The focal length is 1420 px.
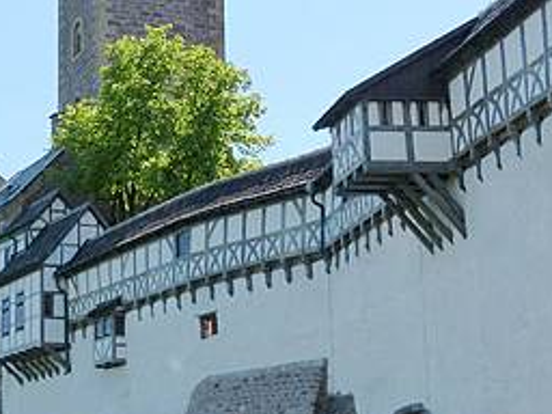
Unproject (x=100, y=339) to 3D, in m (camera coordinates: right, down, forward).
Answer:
(-4.20, 3.18, 33.75)

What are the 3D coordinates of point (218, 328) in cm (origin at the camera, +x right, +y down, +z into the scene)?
(-118, 251, 2930)

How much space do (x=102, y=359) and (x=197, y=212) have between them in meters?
5.46

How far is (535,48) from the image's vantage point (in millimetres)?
17991

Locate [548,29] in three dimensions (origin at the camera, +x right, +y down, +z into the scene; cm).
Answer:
(329, -216, 1759)

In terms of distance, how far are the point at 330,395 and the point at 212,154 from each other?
16.7m

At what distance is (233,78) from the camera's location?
42.3 meters

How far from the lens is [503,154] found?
1937cm

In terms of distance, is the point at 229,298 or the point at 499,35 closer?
the point at 499,35

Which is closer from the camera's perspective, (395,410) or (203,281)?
(395,410)

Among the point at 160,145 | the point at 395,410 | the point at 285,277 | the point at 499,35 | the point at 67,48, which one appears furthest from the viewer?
the point at 67,48

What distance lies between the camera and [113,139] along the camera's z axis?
135ft

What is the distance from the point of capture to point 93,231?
38.1 m

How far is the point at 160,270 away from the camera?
31586 mm

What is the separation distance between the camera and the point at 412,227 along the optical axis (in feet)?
71.0

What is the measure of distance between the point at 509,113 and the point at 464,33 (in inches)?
116

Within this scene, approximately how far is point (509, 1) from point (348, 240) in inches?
277

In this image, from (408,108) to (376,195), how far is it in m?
2.43

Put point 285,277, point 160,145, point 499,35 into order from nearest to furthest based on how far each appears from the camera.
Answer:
point 499,35, point 285,277, point 160,145

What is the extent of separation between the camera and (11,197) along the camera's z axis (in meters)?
41.8

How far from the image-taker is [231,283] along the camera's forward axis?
28.9 metres

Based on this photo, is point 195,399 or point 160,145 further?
point 160,145

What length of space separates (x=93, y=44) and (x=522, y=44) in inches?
1221
